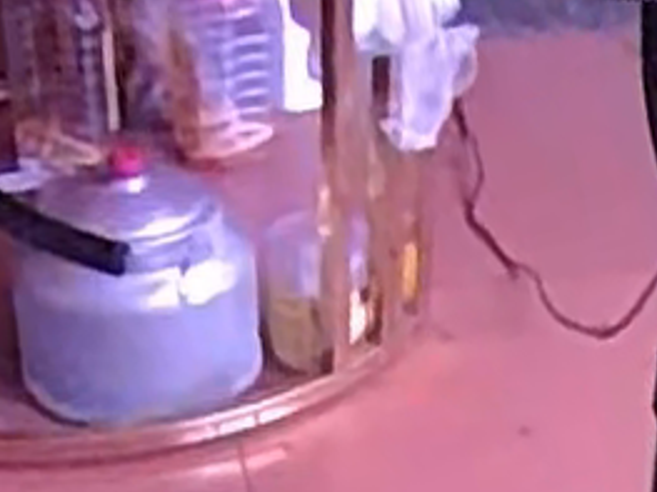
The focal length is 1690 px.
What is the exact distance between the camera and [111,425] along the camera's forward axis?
1.396 meters

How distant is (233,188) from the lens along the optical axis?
6.045ft

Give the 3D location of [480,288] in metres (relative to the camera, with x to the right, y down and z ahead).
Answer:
(0.139, 0.039, 1.553)

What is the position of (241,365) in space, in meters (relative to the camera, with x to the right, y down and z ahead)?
(-0.072, 0.099, 1.397)

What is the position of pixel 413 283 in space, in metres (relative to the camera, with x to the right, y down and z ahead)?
(0.074, 0.033, 1.490)

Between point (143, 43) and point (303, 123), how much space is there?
190 mm

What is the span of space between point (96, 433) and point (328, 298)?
0.220 metres

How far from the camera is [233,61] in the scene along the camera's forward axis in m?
1.839

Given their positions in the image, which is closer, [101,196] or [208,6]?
[101,196]

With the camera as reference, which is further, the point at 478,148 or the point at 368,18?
the point at 478,148

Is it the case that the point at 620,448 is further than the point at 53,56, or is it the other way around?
the point at 53,56

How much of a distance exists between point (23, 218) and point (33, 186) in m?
0.082

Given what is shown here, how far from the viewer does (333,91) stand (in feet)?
4.593

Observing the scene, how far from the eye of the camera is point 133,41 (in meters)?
1.770

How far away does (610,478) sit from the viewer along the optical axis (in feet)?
4.180

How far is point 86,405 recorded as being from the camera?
1405 mm

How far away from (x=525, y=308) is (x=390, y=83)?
316mm

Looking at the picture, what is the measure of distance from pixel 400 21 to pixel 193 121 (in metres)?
0.527

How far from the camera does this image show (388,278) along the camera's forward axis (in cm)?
148.6

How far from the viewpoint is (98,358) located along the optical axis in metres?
1.374

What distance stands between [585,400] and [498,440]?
0.076 m
